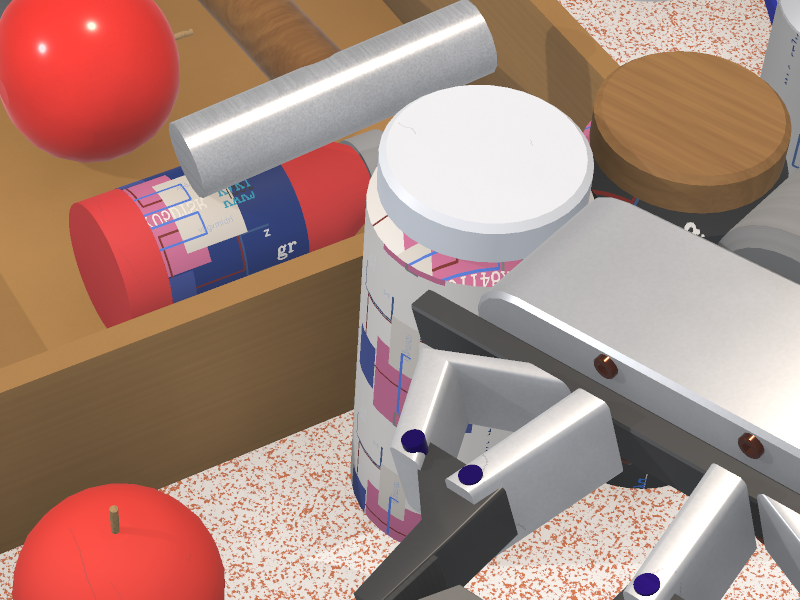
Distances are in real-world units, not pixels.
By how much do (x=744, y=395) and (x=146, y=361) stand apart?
30.7 centimetres

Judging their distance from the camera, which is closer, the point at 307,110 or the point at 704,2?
the point at 307,110

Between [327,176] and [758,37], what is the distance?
23.0 cm

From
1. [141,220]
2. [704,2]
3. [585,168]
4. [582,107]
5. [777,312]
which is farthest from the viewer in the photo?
[704,2]

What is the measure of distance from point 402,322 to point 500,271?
0.123 feet

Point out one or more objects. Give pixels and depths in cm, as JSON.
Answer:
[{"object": "bottle", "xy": [216, 232], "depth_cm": 71.1}]

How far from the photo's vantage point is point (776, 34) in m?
0.683

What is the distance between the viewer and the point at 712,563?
0.367 meters

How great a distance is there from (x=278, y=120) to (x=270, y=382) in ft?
0.281

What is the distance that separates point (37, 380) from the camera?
0.628 m

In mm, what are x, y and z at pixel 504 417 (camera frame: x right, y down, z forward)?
(20, 23, 410)

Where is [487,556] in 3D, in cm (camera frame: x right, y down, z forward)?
(1.6, 4.7, 38.7)

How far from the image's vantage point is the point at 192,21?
2.796ft

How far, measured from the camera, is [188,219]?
709mm

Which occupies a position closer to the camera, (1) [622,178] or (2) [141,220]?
(1) [622,178]

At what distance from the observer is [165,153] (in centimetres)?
80.0

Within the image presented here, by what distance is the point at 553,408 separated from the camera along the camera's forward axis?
0.390 metres

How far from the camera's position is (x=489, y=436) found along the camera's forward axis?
2.082ft
